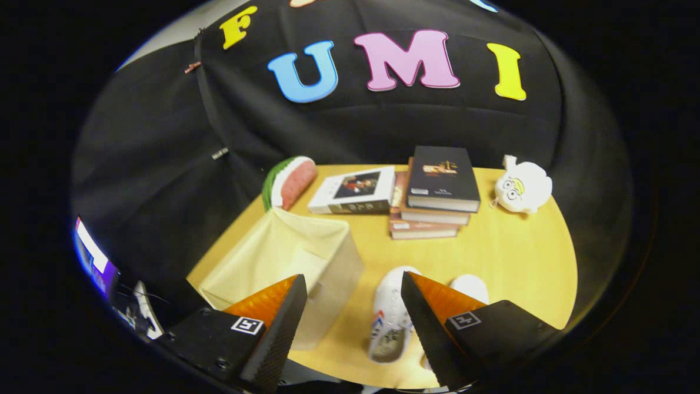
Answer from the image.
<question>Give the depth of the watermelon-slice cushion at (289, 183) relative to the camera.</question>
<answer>~65.1 centimetres</answer>
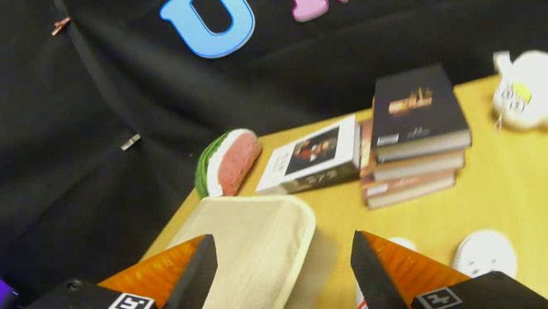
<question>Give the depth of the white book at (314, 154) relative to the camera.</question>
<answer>~62.1 centimetres</answer>
